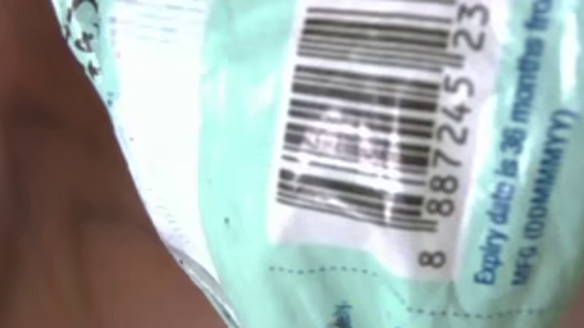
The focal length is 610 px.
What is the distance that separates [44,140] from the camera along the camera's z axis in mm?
374

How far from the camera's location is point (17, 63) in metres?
0.40

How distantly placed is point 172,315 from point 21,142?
15.4 centimetres

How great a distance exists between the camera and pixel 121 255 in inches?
12.85

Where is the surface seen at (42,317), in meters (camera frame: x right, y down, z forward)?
(-0.135, 0.085, 0.346)

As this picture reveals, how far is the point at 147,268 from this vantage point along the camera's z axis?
1.036ft

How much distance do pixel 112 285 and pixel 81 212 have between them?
1.85 inches

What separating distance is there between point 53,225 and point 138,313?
0.262 ft

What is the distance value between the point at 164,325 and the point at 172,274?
2.5 cm

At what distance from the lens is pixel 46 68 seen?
38.6 cm

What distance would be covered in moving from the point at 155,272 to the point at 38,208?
9.5 cm

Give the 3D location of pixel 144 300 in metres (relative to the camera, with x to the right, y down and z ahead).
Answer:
(-0.073, 0.069, 0.312)

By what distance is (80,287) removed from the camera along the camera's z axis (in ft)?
1.10

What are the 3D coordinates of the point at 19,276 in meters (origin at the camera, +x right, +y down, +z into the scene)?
(-0.152, 0.064, 0.361)

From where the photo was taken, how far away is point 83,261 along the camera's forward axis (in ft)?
1.11

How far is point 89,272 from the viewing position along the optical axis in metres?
0.34

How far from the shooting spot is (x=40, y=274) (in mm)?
353
